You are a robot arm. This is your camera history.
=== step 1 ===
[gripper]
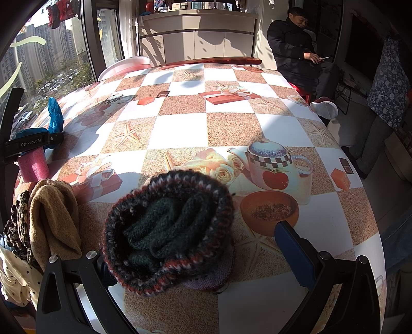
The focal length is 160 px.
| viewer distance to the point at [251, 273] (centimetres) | 9.4 |
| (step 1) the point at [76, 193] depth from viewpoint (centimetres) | 12.8 |
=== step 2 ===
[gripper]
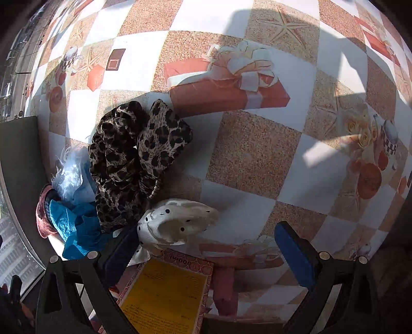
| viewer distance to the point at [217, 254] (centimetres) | 16.7 |
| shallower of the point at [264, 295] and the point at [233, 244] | point at [233, 244] |
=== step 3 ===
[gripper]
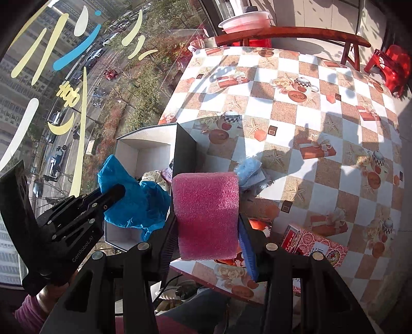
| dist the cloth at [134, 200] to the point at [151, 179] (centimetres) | 18.2 |
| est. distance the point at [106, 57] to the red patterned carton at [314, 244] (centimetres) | 110.6 |
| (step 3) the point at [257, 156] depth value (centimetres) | 34.2 |
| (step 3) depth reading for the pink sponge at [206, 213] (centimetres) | 11.0 |
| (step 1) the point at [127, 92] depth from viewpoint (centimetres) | 26.0 |
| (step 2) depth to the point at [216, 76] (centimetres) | 11.0 |
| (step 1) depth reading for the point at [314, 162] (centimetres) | 15.5 |
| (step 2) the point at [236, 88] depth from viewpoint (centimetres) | 11.2 |
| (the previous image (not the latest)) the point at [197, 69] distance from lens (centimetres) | 11.0 |
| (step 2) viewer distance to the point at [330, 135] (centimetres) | 10.9 |
